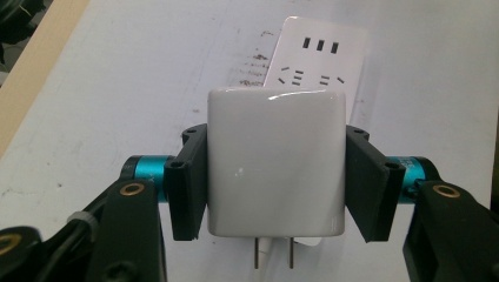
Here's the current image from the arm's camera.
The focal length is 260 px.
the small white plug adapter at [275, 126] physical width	4.7 centimetres
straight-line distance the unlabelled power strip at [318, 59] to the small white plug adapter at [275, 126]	18.7 centimetres
